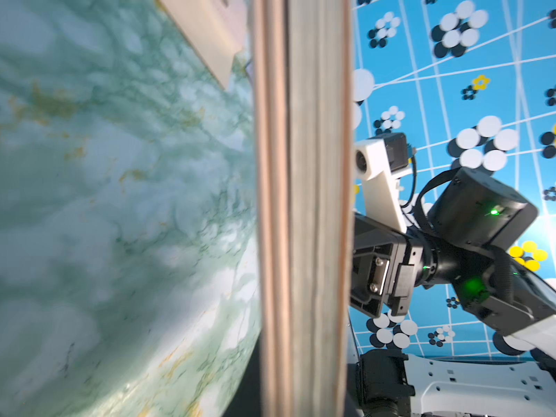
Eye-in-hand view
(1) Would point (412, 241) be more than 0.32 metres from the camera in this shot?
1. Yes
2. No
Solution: 2
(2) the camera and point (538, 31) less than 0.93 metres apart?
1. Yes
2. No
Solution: 1
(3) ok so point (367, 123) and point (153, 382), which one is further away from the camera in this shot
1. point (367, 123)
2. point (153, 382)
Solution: 1
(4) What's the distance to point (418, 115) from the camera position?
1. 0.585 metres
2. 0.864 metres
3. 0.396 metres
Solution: 1
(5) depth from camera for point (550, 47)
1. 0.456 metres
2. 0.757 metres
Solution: 1
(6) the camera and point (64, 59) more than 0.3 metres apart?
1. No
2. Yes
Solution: 1
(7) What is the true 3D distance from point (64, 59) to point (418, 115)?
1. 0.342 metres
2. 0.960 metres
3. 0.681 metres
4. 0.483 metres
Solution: 3
